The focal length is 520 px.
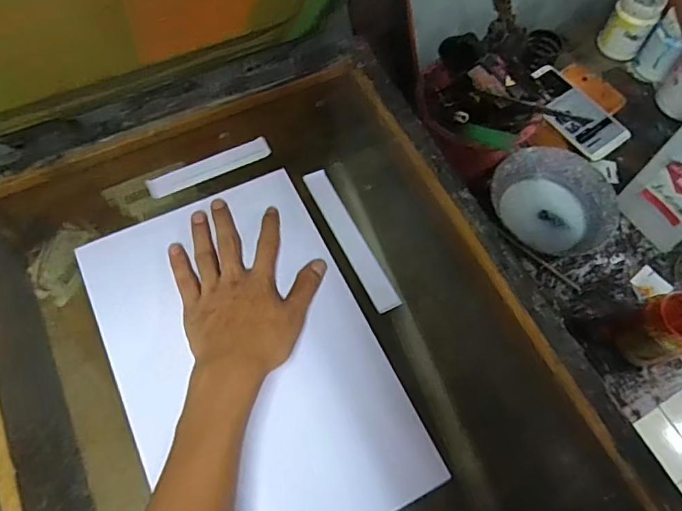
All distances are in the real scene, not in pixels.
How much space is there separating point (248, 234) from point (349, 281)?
110 millimetres

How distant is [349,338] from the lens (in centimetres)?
46.2

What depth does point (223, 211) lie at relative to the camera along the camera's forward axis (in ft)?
1.670

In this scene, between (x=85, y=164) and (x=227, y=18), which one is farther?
(x=85, y=164)

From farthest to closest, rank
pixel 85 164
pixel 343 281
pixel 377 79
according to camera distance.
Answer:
pixel 377 79 → pixel 85 164 → pixel 343 281

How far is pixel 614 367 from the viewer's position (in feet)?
2.006

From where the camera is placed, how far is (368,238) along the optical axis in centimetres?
60.4

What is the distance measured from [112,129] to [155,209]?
102mm

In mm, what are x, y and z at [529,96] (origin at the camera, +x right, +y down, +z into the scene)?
(219, -186, 597)

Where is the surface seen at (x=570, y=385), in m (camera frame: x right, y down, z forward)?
(0.204, 0.115, 0.462)

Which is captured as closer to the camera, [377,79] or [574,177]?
[377,79]

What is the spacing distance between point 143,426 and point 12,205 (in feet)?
1.068

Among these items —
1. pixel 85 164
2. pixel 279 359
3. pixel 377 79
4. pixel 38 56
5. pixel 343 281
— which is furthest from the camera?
pixel 377 79

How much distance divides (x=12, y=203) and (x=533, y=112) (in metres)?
0.608

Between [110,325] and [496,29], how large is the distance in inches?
23.02

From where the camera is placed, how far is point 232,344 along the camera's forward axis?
411 mm

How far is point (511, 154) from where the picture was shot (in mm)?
675

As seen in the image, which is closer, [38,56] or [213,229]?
[38,56]

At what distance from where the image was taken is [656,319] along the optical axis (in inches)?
21.85

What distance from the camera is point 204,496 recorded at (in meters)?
0.327

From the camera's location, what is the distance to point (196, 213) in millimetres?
510

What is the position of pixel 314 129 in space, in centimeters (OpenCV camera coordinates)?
(-3.4, -16.3, 66.8)

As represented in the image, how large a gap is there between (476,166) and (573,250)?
154 mm
